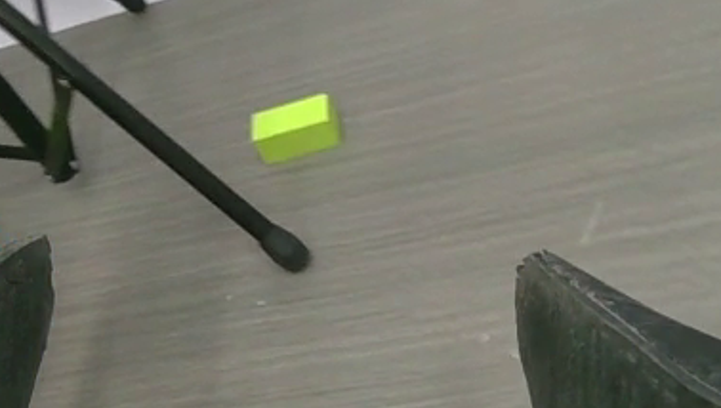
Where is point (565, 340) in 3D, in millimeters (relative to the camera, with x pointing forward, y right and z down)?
(126, 30, 20)

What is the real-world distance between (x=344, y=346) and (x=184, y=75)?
0.284 metres

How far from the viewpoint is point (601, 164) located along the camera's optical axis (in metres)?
0.444

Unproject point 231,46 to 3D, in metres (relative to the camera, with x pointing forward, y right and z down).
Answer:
(0.616, -0.099, -0.119)

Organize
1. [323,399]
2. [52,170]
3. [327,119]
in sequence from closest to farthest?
1. [323,399]
2. [327,119]
3. [52,170]

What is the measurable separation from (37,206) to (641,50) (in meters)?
0.409

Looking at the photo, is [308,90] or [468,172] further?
[308,90]

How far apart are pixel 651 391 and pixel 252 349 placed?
356 millimetres

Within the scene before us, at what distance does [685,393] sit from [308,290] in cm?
36.7

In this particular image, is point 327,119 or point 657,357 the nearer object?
point 657,357

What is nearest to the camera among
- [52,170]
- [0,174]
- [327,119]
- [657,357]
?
[657,357]

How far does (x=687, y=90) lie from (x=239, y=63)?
304mm

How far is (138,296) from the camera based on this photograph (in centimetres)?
48.5

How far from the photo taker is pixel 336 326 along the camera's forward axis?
0.429 m

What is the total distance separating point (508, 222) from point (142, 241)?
8.99 inches

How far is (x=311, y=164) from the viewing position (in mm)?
510

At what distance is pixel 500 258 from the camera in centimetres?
42.6

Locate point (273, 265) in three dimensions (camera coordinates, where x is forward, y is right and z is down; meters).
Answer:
(0.468, -0.050, 0.035)

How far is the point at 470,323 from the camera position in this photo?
409 millimetres

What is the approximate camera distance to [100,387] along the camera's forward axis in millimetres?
450

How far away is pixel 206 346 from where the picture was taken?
1.467 feet

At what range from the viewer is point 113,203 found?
1.792 ft

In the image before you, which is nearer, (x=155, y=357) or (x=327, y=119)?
(x=155, y=357)
